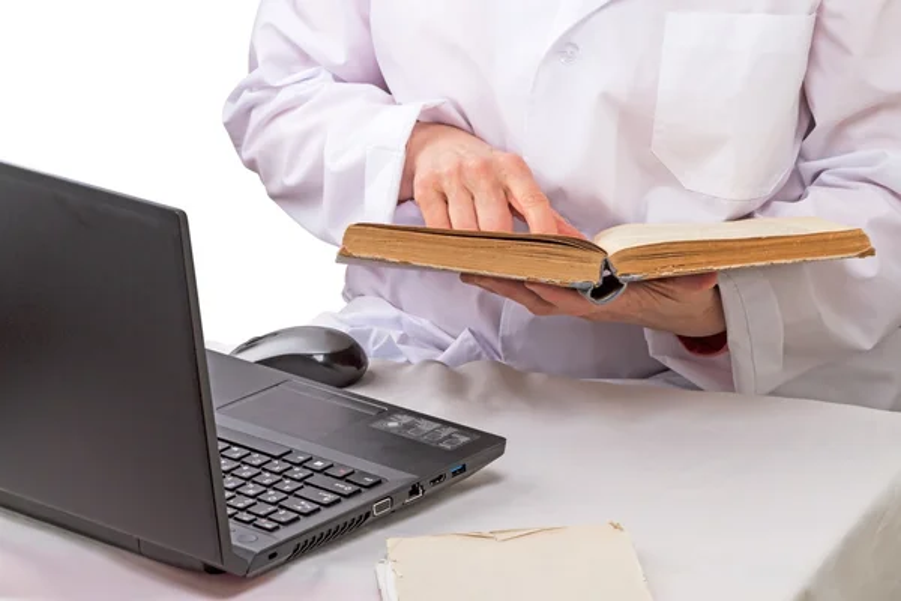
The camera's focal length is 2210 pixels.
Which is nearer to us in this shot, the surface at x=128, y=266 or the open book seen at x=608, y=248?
The surface at x=128, y=266.
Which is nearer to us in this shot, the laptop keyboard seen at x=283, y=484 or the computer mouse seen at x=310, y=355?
The laptop keyboard.
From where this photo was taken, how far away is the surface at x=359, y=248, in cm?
134.7 cm.
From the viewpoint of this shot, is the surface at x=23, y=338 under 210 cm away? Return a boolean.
True
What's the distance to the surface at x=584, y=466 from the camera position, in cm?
135.4 cm.
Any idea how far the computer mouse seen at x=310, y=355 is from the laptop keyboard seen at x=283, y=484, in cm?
22.8 cm.
